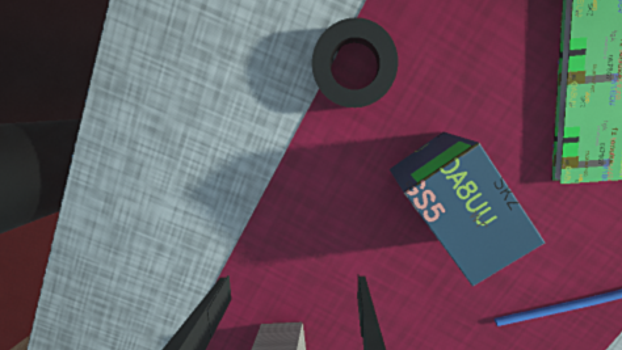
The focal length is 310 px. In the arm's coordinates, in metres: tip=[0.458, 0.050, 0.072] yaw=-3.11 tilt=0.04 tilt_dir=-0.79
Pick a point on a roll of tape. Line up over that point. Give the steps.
Roll of tape: pixel (356, 36)
Going straight down, the gripper lands at: (314, 214)
Gap right in the picture ≈ 0.032 m
Gap up in the picture ≈ 0.124 m
Picture right, in the arm's axes = (cos(yaw), sin(yaw)) = (cos(-3.11), sin(-3.11)) = (-1.000, -0.032)
Picture up, in the arm's axes = (-sin(yaw), cos(yaw)) = (0.032, -1.000)
Move = gap right × picture right + gap up × picture up = 0.032 × (-1.000, -0.032) + 0.124 × (0.032, -1.000) = (-0.028, -0.125) m
Target = tip + move = (0.458, 0.050) + (-0.028, -0.125) = (0.430, -0.075) m
Distance to move = √((-0.028)² + (-0.125)²) = 0.128 m
Already lined up (within 0.02 m)? 0.128 ≥ 0.02, so no
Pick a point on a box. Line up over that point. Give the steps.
Box: pixel (466, 205)
Going straight down, the gripper lands at: (314, 214)
Gap right in the picture ≈ 0.090 m
Gap up in the picture ≈ 0.028 m
Picture right, in the arm's axes = (cos(yaw), sin(yaw)) = (cos(-3.11), sin(-3.11)) = (-1.000, -0.032)
Picture up, in the arm's axes = (-sin(yaw), cos(yaw)) = (0.032, -1.000)
Move = gap right × picture right + gap up × picture up = 0.090 × (-1.000, -0.032) + 0.028 × (0.032, -1.000) = (-0.089, -0.031) m
Target = tip + move = (0.458, 0.050) + (-0.089, -0.031) = (0.369, 0.019) m
Distance to move = √((-0.089)² + (-0.031)²) = 0.094 m
Already lined up (within 0.02 m)? 0.094 ≥ 0.02, so no
